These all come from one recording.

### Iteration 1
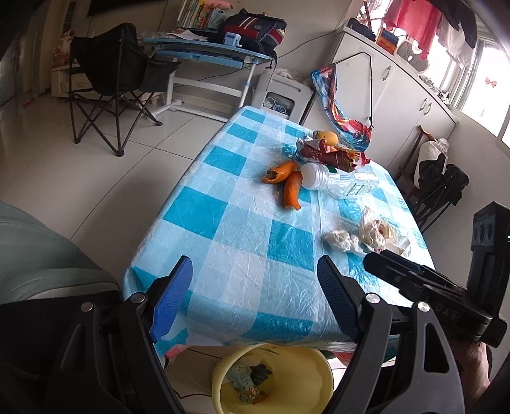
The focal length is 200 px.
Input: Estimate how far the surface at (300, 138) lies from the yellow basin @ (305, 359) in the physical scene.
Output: about 19.0 in
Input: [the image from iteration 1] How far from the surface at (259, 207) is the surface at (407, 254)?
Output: about 9.2 in

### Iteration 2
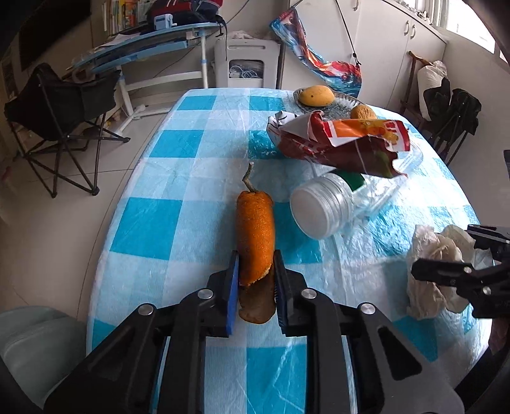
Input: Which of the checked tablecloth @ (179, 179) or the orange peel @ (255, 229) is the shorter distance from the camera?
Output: the orange peel
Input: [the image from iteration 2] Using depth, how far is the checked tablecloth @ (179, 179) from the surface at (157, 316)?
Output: about 5.1 in
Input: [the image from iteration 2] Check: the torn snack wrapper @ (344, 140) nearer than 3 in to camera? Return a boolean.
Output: false
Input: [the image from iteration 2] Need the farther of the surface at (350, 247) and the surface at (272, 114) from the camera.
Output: the surface at (272, 114)
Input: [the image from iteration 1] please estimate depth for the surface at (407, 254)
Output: about 8.7 in
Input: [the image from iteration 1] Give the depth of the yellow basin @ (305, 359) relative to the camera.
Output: about 11.5 in
